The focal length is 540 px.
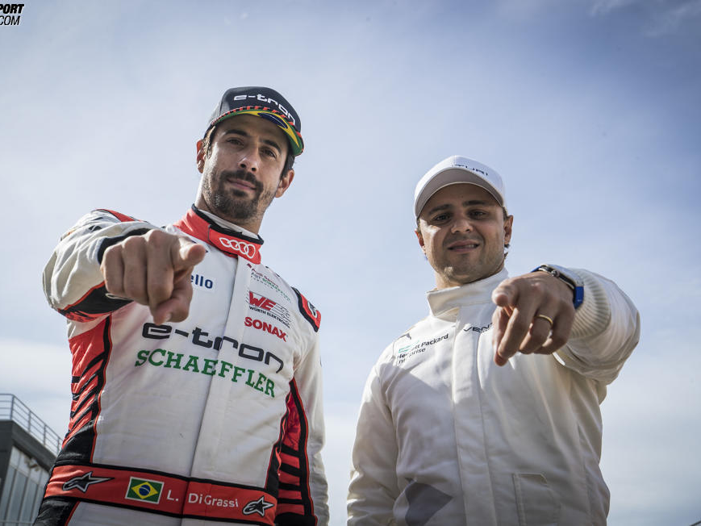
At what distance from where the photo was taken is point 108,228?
211 centimetres

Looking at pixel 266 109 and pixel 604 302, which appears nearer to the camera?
pixel 604 302

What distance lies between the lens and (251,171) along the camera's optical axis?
3.67 m

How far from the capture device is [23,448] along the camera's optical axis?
19559mm

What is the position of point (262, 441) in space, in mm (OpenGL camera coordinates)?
(-473, -959, -2871)

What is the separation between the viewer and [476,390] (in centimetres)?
290

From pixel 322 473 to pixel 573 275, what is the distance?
211 centimetres

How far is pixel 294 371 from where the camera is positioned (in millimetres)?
3564

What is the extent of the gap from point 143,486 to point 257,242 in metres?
1.71

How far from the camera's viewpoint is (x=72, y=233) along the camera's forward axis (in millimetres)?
2423

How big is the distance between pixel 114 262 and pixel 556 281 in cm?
157

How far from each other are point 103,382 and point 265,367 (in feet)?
2.78

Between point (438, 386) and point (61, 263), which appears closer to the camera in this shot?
point (61, 263)

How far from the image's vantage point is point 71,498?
2360mm

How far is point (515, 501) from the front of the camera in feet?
8.46

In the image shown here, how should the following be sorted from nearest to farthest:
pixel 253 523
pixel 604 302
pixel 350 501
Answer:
pixel 604 302 → pixel 253 523 → pixel 350 501

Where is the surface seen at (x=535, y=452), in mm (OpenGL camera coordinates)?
(924, -946, -2698)

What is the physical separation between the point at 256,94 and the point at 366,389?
2253 mm

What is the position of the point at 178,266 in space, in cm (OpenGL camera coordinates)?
(-55, -1, -171)

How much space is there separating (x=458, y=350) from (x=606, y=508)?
1056mm

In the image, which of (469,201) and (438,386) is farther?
(469,201)

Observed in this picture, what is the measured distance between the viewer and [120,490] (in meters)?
2.39

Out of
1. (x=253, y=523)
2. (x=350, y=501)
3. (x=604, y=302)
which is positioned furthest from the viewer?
(x=350, y=501)
